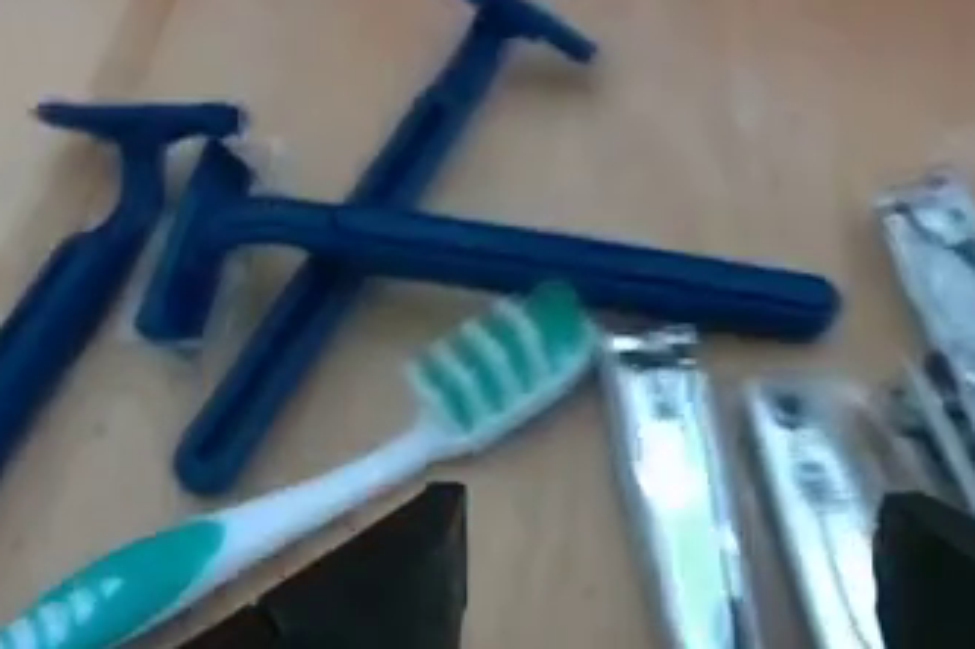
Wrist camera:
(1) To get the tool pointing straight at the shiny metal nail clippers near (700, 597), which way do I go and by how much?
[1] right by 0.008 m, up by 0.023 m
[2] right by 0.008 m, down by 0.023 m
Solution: [2] right by 0.008 m, down by 0.023 m
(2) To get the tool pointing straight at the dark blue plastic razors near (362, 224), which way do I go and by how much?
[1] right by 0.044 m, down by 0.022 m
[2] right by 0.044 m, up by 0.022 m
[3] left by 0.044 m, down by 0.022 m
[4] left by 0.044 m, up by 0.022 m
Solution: [4] left by 0.044 m, up by 0.022 m
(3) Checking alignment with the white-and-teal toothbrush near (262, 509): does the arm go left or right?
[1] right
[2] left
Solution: [2] left
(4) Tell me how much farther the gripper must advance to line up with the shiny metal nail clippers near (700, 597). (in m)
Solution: 0.019 m
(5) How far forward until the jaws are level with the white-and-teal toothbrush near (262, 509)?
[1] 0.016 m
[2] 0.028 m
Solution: [2] 0.028 m
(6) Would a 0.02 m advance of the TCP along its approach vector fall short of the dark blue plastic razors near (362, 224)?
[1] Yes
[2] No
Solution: [1] Yes
